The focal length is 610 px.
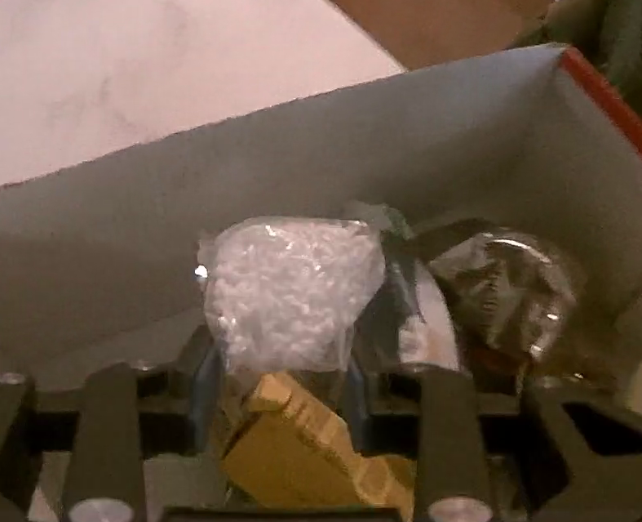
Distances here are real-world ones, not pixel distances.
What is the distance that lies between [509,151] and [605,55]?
371 mm

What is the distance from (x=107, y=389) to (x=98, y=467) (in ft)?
0.091

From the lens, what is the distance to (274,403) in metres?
0.195

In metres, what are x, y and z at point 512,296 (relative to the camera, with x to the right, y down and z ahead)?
(0.081, 0.016, 0.249)

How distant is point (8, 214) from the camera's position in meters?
0.180

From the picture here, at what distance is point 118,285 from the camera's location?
0.782ft

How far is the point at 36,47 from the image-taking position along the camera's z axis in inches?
14.46

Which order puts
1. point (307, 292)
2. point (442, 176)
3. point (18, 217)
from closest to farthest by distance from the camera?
1. point (307, 292)
2. point (18, 217)
3. point (442, 176)

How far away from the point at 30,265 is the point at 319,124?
0.119 m

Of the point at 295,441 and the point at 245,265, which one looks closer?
the point at 245,265

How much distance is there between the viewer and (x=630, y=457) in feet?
0.236

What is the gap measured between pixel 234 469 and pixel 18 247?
0.106 m

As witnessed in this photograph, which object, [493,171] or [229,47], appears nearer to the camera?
[493,171]

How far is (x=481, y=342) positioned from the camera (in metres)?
0.254

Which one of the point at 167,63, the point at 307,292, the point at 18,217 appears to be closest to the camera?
the point at 307,292

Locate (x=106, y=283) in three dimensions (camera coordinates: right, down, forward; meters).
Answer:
(-0.085, 0.010, 0.232)

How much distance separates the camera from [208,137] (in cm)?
20.1

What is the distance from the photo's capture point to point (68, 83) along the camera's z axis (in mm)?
352

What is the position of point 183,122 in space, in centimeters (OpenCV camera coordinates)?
(-8.1, -8.0, 34.5)

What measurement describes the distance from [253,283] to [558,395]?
0.084 meters

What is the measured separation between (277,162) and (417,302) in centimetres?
7.5

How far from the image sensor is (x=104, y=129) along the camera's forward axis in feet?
1.100

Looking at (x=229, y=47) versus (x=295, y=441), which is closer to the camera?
(x=295, y=441)
